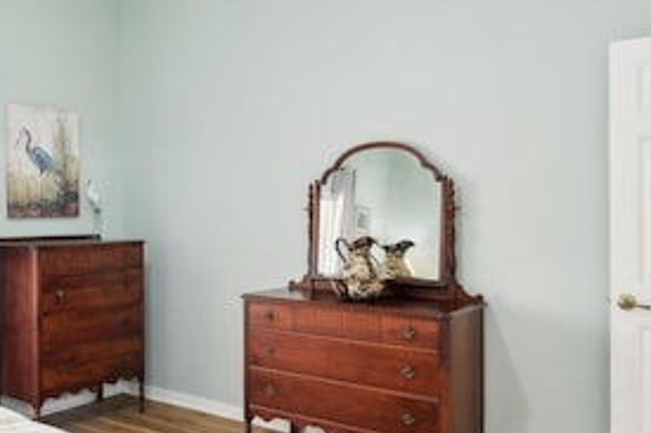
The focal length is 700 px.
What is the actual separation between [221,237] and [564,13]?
2.22m

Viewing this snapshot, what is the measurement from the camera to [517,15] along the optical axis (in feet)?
11.2

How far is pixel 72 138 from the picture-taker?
14.2ft

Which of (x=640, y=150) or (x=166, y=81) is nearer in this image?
(x=640, y=150)

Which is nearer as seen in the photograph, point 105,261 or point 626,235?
point 626,235

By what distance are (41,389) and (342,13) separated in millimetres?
2652

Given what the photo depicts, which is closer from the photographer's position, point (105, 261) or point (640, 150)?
point (640, 150)

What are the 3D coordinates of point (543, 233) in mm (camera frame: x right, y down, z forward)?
(954, 75, 3380)

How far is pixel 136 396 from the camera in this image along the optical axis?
462cm

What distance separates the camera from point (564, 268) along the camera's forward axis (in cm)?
333

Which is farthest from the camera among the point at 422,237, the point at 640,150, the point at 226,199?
the point at 226,199

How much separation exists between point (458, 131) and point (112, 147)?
2.38 meters

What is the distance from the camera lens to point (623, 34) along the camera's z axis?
321cm

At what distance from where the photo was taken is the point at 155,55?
4548mm

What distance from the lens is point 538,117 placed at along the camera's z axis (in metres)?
3.39

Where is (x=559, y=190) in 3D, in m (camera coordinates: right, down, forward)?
(1.01, -0.12, 3.34)

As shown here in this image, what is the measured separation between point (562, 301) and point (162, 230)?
2463 mm

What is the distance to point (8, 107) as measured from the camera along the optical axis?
12.9 ft

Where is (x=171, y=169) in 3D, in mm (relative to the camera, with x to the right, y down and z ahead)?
(-1029, -311, 4485)

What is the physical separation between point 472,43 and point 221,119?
1.56 metres

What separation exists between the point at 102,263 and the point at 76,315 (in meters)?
0.35

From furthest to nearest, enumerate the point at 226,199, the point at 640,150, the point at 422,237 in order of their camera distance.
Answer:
the point at 226,199 → the point at 422,237 → the point at 640,150

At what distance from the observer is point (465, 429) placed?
330 centimetres
